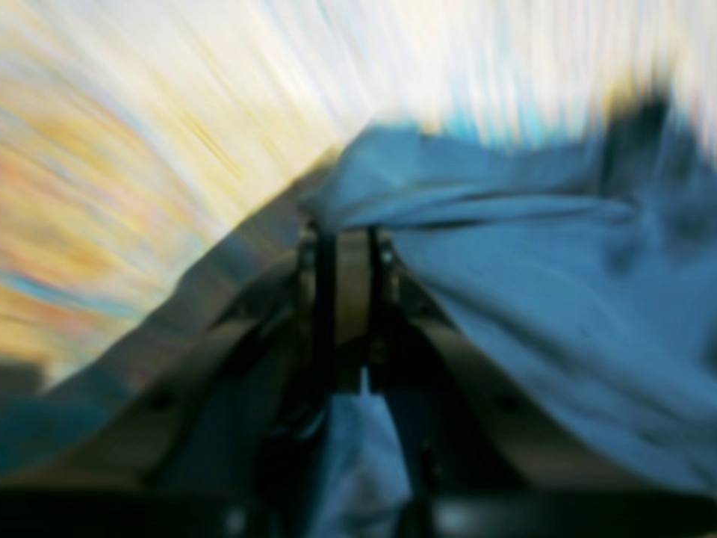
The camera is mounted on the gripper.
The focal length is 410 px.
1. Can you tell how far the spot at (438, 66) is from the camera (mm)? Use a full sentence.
The picture puts the spot at (438, 66) at a depth of 263 mm.
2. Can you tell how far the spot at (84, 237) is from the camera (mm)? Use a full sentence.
The picture puts the spot at (84, 237) at a depth of 162 mm.
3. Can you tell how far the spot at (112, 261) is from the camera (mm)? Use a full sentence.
The picture puts the spot at (112, 261) at a depth of 165 mm.
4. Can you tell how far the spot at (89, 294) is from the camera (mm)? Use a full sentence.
The picture puts the spot at (89, 294) at a depth of 160 mm.
